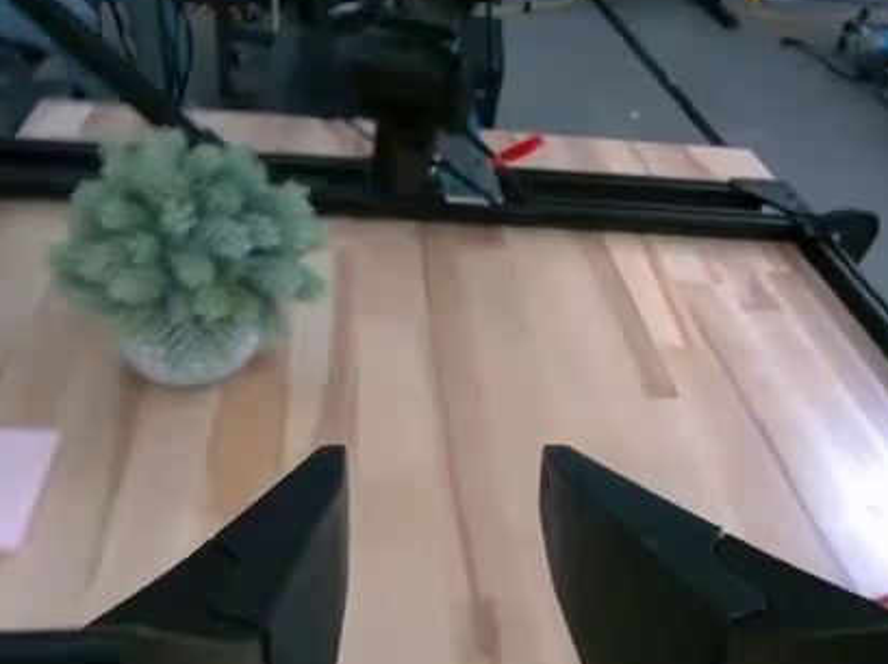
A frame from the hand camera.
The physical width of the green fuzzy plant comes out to 5.3 inches.
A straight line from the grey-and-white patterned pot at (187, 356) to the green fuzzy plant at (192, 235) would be 2.8 inches long.
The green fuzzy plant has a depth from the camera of 14.4 inches.
